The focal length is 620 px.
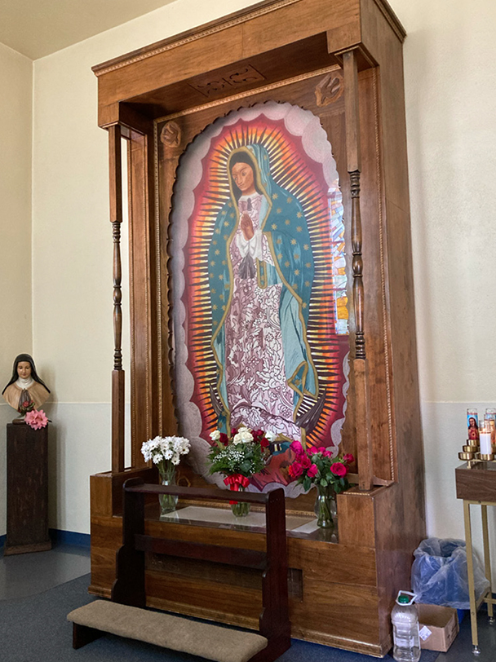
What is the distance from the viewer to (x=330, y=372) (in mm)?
3638

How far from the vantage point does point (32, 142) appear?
5541 millimetres

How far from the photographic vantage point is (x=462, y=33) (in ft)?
11.7

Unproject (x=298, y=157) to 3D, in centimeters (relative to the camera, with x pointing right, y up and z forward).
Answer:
(31, 106, 378)

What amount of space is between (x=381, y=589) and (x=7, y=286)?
3.88 m

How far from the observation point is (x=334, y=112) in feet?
12.0

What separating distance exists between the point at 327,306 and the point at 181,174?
142 centimetres

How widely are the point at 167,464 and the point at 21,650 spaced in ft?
4.05

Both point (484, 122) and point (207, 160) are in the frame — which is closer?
point (484, 122)

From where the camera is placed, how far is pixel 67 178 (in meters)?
5.28

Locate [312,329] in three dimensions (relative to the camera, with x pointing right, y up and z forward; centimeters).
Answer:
(39, 1, 372)

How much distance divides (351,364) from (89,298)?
2477 millimetres

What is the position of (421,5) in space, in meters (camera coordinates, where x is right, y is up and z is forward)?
(1.03, 1.94, 3.68)

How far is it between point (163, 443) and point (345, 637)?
4.85ft

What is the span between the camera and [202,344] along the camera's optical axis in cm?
411

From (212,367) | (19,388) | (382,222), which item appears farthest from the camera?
(19,388)

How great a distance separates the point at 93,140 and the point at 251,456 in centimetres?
312

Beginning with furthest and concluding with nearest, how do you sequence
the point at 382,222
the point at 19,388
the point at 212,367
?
the point at 19,388 > the point at 212,367 > the point at 382,222

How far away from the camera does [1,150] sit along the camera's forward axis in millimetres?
5262

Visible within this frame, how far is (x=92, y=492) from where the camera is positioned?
12.4 ft

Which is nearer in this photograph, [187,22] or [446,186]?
[446,186]

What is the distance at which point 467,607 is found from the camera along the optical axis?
3030 millimetres

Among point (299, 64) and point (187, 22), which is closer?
point (299, 64)
